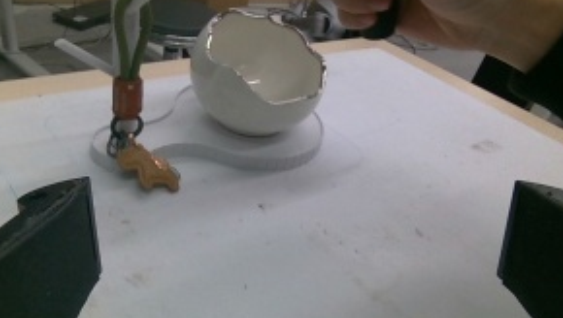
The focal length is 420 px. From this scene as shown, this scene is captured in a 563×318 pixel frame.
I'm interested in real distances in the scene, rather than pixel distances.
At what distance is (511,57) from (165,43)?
1.107 meters

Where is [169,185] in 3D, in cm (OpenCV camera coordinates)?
(-9.7, 2.3, 35.8)

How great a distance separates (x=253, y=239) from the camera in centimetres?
33.5

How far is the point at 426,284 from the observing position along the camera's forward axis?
1.115ft

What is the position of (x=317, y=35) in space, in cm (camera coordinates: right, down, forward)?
(21.2, -74.5, 259.5)

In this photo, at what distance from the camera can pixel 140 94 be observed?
1.125ft

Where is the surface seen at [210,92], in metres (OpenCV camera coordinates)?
(-0.067, -0.062, 0.394)

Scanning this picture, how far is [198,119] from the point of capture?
44.0 cm

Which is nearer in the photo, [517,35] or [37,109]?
[517,35]

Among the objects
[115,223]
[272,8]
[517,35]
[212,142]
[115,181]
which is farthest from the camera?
[272,8]

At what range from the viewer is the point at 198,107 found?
0.459 m

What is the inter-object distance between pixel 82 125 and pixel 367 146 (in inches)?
12.29

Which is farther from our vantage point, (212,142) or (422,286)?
(212,142)

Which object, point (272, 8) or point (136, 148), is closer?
point (136, 148)

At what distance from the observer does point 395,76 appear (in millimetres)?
714

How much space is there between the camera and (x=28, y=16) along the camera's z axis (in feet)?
6.945

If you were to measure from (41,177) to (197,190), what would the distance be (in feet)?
0.420

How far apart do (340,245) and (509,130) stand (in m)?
0.415

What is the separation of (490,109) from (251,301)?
565mm

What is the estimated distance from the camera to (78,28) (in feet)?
6.870

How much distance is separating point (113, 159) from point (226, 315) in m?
0.174

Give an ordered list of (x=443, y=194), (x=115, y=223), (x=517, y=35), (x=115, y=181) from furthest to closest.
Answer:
(x=443, y=194)
(x=115, y=181)
(x=115, y=223)
(x=517, y=35)

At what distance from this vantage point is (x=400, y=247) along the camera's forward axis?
369mm
